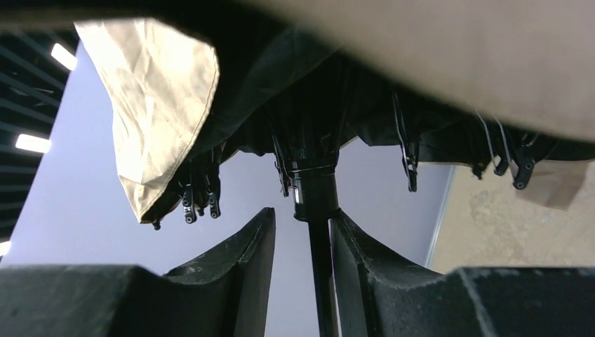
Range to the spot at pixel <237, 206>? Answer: 70.8 centimetres
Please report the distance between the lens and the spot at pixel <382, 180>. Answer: 78.9 centimetres
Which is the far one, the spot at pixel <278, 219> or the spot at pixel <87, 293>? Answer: the spot at pixel <278, 219>
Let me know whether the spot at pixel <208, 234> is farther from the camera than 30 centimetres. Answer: yes
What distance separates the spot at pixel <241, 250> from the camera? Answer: 9.3 centimetres
